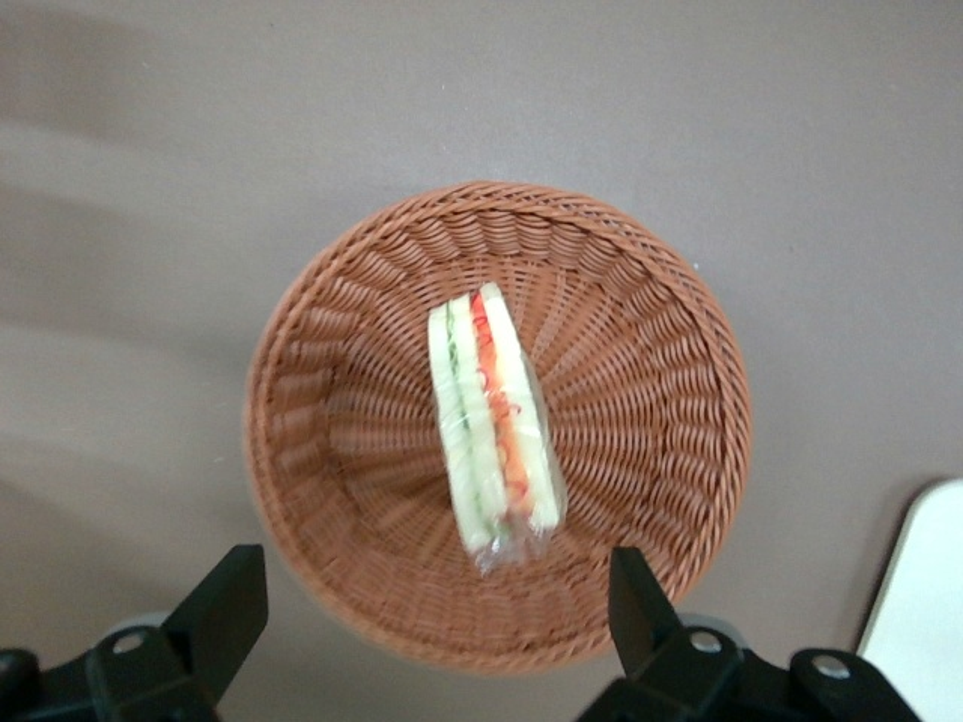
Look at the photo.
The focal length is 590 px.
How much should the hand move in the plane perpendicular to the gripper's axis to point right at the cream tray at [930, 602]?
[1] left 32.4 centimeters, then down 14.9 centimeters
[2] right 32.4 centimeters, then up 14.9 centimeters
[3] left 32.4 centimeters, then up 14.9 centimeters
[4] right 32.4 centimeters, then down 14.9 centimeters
[4]
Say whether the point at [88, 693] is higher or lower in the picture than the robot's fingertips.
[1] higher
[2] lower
[2]
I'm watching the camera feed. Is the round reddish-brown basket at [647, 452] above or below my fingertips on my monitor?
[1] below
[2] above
[2]
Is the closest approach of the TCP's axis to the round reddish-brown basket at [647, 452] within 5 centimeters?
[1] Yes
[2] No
[2]
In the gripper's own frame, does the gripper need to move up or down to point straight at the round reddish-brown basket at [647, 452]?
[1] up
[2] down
[2]
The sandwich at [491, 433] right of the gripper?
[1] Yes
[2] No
[1]
